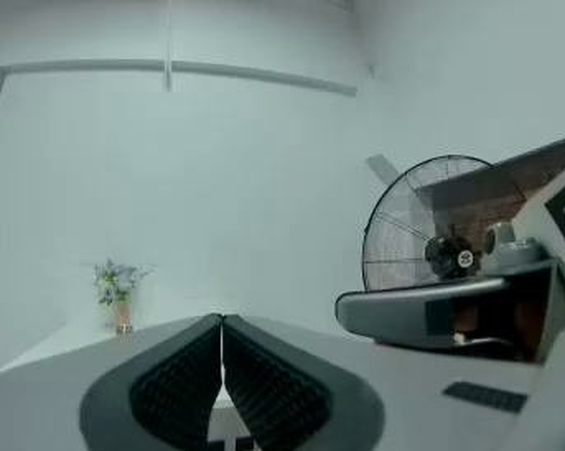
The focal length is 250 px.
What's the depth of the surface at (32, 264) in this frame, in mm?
791 millimetres
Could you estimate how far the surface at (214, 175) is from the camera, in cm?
119.5 centimetres
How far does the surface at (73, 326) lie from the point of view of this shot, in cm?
81.2 centimetres
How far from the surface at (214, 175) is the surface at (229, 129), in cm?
28.2 centimetres
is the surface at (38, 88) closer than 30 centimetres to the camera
nope
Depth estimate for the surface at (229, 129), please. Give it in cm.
125.4 centimetres
